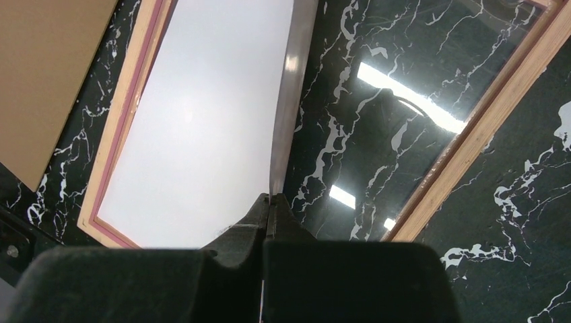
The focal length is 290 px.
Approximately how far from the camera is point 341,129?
0.908 ft

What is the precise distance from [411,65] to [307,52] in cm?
9.2

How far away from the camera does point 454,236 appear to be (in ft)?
0.89

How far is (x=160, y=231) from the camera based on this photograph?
35.9 centimetres

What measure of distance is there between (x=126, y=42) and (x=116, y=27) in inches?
0.74

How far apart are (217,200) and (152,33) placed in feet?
0.61

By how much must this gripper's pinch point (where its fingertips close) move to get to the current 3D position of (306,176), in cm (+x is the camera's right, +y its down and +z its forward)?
(2.8, -0.5, 14.6)

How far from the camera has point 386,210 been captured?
281 mm

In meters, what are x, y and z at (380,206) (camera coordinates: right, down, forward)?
(0.092, 0.040, 0.282)

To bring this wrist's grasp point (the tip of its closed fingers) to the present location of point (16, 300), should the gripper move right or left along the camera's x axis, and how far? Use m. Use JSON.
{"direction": "left", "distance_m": 0.020}

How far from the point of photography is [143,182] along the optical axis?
351mm

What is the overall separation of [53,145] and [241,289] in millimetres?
436

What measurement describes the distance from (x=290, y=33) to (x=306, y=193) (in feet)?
0.51

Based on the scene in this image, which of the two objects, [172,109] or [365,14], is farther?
[172,109]

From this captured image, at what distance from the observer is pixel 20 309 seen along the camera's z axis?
0.095ft

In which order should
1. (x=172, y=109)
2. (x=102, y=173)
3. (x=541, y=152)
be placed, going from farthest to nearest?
(x=102, y=173) → (x=172, y=109) → (x=541, y=152)

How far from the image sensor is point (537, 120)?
234mm

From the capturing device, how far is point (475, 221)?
0.862 ft

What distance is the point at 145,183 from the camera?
1.149 feet

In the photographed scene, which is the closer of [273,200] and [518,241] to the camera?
[273,200]

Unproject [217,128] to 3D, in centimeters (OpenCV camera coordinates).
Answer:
(-7.2, -3.9, 31.0)

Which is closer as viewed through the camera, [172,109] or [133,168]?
[172,109]

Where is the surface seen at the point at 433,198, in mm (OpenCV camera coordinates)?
(127, 29, 251)

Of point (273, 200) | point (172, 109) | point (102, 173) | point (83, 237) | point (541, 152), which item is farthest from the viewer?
point (83, 237)

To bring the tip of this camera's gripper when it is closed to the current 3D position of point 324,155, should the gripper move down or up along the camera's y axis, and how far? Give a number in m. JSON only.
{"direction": "up", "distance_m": 0.027}

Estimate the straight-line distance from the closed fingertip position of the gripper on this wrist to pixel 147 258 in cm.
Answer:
11.7

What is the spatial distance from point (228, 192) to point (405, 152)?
0.19 metres
